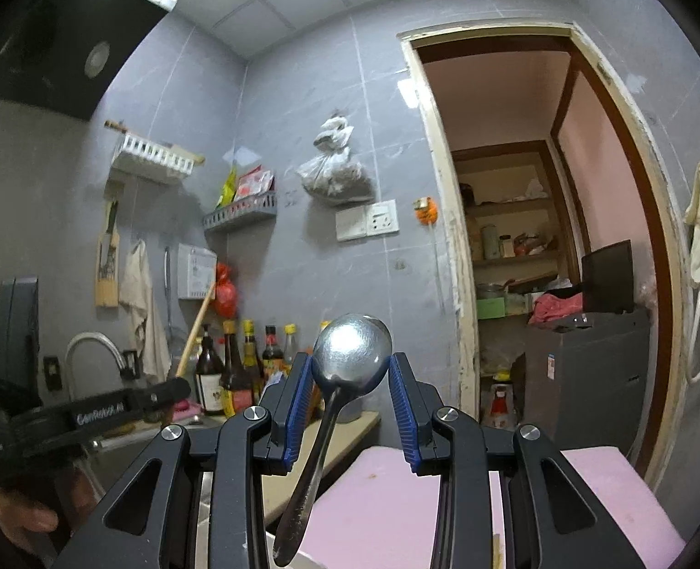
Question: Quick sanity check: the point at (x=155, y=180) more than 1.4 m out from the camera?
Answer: Nope.

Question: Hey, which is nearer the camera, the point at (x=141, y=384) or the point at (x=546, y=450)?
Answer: The point at (x=546, y=450).

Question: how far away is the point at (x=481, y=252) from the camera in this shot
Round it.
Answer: 1.78 m.

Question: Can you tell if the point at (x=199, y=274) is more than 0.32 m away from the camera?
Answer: Yep.

